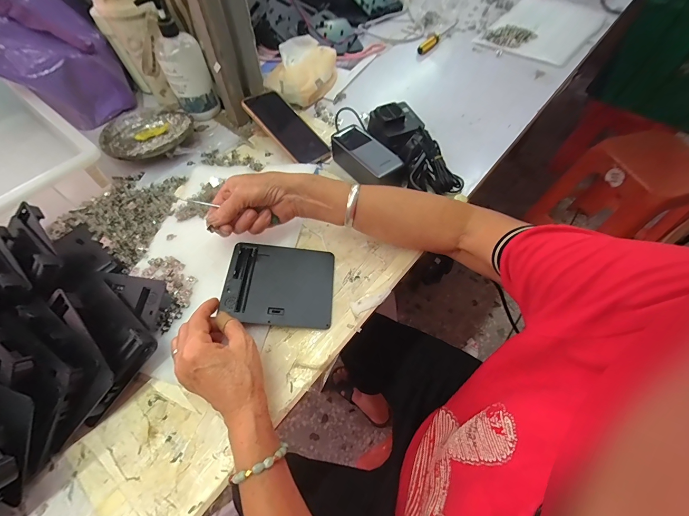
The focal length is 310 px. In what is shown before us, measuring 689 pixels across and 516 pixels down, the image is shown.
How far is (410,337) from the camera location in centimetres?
65.4

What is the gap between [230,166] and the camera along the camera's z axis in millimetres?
522

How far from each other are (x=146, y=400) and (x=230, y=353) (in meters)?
0.13

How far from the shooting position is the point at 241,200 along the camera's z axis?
1.219 ft

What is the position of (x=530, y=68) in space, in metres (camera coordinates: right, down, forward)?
(0.413, -0.422, 0.692)

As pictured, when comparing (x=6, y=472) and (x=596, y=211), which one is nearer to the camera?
(x=6, y=472)

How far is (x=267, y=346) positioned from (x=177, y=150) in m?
0.37

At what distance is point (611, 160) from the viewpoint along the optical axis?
3.311 ft

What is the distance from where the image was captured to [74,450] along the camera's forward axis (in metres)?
0.32

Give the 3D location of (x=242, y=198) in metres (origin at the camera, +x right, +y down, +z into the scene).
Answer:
(-0.122, -0.071, 0.370)

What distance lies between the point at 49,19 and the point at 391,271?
0.72m

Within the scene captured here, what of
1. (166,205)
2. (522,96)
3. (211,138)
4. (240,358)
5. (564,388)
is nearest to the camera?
(564,388)

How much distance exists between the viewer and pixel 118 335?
34.5 centimetres

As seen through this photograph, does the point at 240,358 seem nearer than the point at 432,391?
Yes

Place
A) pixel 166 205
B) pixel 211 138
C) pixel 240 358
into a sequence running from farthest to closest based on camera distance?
pixel 211 138, pixel 166 205, pixel 240 358

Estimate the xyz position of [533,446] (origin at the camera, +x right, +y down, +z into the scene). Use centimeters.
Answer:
(14.5, 14.5, 24.0)

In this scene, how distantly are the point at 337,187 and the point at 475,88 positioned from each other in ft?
2.03

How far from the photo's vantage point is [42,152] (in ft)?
2.07

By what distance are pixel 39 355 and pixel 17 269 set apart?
12.1 cm

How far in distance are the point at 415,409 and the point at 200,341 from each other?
452 mm

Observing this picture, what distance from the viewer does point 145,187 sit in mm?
503

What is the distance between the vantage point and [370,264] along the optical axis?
1.400 ft

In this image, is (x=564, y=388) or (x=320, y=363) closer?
(x=564, y=388)
